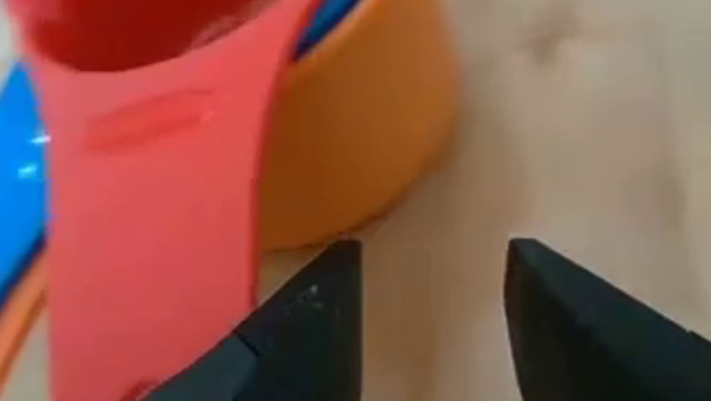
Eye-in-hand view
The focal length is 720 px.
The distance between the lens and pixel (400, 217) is 160 mm.
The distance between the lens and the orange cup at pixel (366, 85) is 129 mm.
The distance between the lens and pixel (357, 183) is 147 mm.
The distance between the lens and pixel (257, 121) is 105 mm.
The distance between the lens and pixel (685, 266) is 130 mm.
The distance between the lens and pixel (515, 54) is 174 mm.
